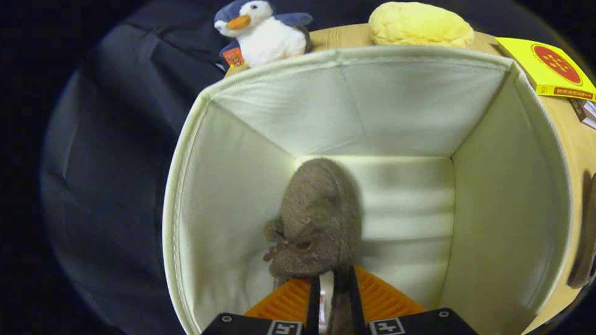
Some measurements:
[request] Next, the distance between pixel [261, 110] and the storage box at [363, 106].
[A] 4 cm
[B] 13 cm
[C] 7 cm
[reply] C
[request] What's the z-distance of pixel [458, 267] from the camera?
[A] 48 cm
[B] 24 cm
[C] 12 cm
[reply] C
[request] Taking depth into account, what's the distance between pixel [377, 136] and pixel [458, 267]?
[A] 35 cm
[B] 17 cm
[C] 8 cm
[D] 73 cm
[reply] B
